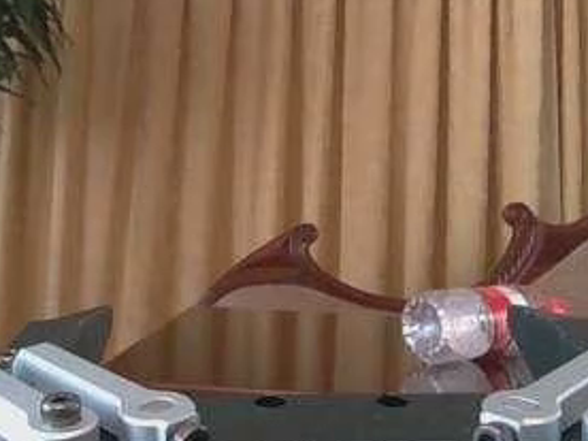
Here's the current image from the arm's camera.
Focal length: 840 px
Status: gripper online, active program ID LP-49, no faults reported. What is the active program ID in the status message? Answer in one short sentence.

The active program ID is LP-49.

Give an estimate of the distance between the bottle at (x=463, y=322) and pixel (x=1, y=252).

228 cm

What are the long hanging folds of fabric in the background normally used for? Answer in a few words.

Covering a window

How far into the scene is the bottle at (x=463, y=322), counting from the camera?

76 cm

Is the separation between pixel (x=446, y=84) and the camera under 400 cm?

Yes

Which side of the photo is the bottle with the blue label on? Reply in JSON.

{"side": "right", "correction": "The bottle's label is red, not blue."}

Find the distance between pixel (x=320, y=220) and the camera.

273 cm

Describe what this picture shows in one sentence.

A clear plastic bottle with a red label lies on its side on a shiny brown table between the gripper's jaws, with carved wooden furniture and tan curtains behind it.

